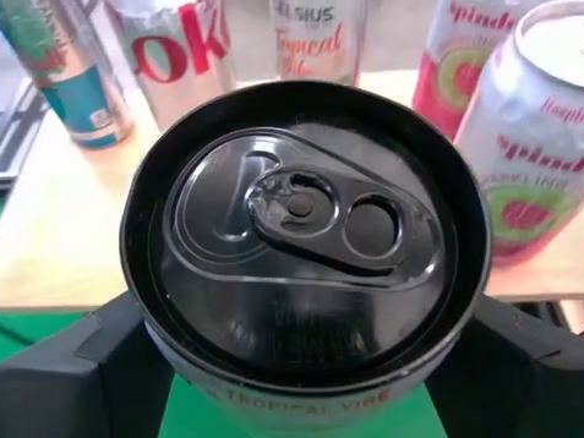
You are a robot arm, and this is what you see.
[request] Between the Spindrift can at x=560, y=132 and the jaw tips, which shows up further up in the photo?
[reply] the Spindrift can at x=560, y=132
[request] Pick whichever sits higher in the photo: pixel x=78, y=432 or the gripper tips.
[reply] the gripper tips
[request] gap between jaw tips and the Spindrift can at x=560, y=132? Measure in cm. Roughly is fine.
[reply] approx 11 centimetres
